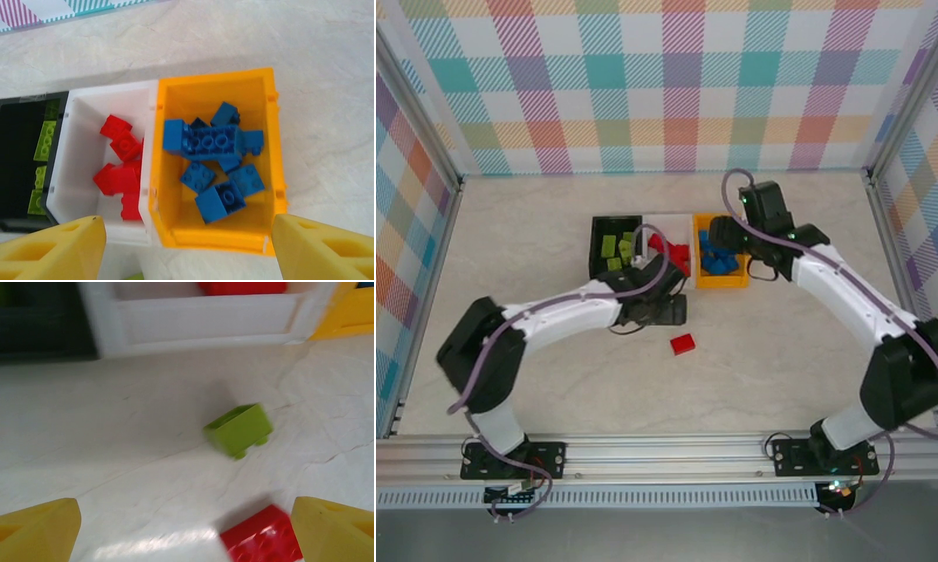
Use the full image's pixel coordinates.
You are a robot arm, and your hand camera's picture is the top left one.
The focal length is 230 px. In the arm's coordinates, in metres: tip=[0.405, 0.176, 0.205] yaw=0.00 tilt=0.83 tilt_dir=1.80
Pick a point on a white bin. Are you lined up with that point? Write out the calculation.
White bin: pixel (112, 93)
Going straight down, the gripper lands at: (226, 223)
Gap right in the image ≈ -0.119 m
Gap up in the image ≈ 0.146 m
Image right, in the arm's axes = (cos(yaw), sin(yaw)) = (cos(0.00), sin(0.00)) = (1.000, 0.000)
Image up, in the arm's axes = (-sin(yaw), cos(yaw)) = (0.000, 1.000)
Move = gap right × image right + gap up × image up = -0.119 × (1.000, 0.000) + 0.146 × (0.000, 1.000) = (-0.119, 0.146) m
Target = tip + move = (0.405, 0.176) + (-0.119, 0.146) = (0.286, 0.322) m
Length of the move = √((-0.119)² + 0.146²) = 0.188 m
Lined up (within 0.02 m)? 0.188 ≥ 0.02, so no
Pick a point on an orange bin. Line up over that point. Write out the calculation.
Orange bin: pixel (215, 82)
Going straight down, the gripper lands at: (226, 223)
Gap right in the image ≈ 0.004 m
Gap up in the image ≈ 0.139 m
Image right, in the arm's axes = (cos(yaw), sin(yaw)) = (cos(0.00), sin(0.00)) = (1.000, 0.000)
Image up, in the arm's axes = (-sin(yaw), cos(yaw)) = (0.000, 1.000)
Move = gap right × image right + gap up × image up = 0.004 × (1.000, 0.000) + 0.139 × (0.000, 1.000) = (0.004, 0.139) m
Target = tip + move = (0.405, 0.176) + (0.004, 0.139) = (0.409, 0.315) m
Length of the move = √(0.004² + 0.139²) = 0.139 m
Lined up already (within 0.02 m)? 0.139 ≥ 0.02, so no
